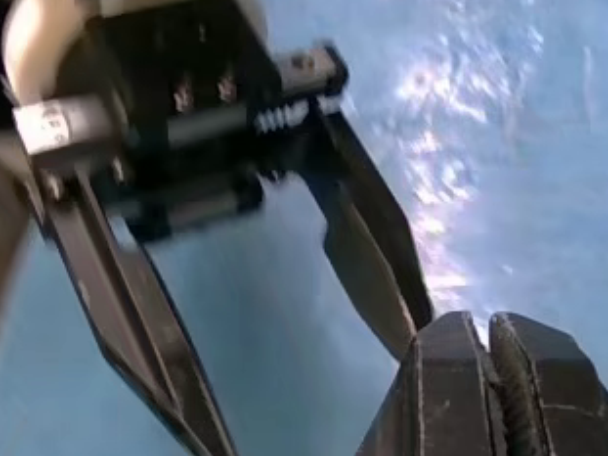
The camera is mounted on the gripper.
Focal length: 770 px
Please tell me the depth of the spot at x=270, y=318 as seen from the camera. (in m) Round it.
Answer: Close to 0.28m.
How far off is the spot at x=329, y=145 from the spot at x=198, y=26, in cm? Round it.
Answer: Around 4cm.
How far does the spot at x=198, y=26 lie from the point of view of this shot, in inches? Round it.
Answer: It's about 7in away.
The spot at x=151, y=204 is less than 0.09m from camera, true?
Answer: No.
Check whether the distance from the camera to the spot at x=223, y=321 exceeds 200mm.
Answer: Yes.
